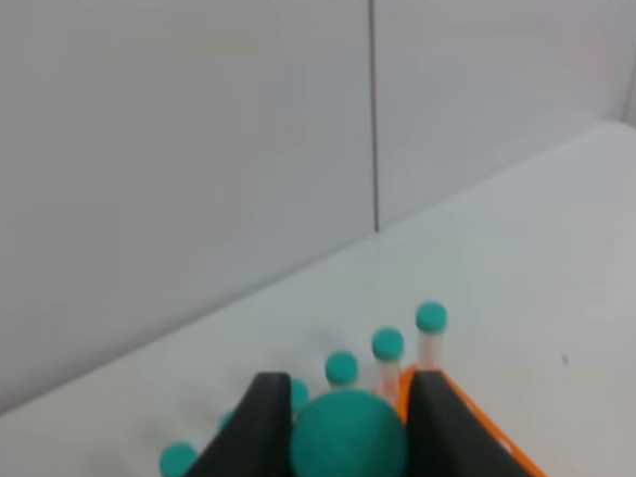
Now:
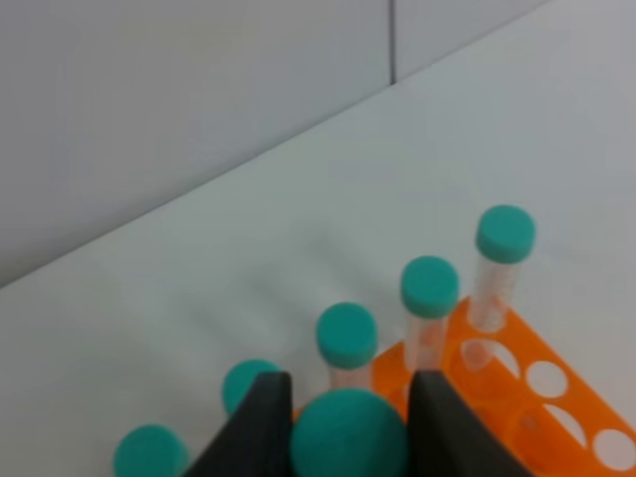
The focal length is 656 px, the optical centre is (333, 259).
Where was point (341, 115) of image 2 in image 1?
[341, 251]
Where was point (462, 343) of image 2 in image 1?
hidden
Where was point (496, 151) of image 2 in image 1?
[444, 276]
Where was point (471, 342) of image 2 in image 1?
hidden
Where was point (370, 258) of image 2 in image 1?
[359, 343]
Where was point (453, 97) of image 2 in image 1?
[416, 240]
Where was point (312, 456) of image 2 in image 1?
moved
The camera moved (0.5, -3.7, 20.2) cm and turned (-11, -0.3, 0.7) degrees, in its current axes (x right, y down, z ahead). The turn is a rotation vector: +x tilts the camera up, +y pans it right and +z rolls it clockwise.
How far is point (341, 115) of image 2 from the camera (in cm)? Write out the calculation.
Match in image 1: (341, 251)
Lens distortion: small
Corrected for the turn = (341, 251) rotated by (11, 0.3, -0.7) degrees = (344, 123)
Parallax in y = 123 - 115 = 8 px, too small to triangulate
Depth by eye ≈ 45.8 cm
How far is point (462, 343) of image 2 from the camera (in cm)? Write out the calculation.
Match in image 1: hidden, so can't triangulate
Depth by eye ≈ 28.4 cm
